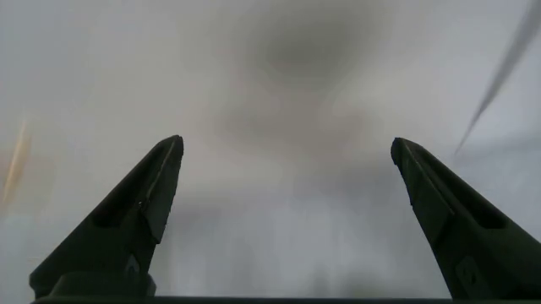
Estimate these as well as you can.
1. camera to the point at column 386, row 219 distance pls
A. 294.7 centimeters B. 29.2 centimeters C. 63.2 centimeters D. 136.4 centimeters
C
2. I'd like the distance from the camera to the point at column 21, row 251.
A. 232.5 centimeters B. 460.2 centimeters C. 59.3 centimeters D. 117.4 centimeters
C
3. What's the camera depth reading for the point at column 373, row 247?
A. 63.8 centimeters B. 93.5 centimeters
A
4. What's the camera depth reading for the point at column 387, row 198?
A. 38.9 centimeters B. 104.0 centimeters C. 63.6 centimeters
C
5. depth from camera for the point at column 355, row 269
A. 44.7 centimeters B. 65.0 centimeters
B
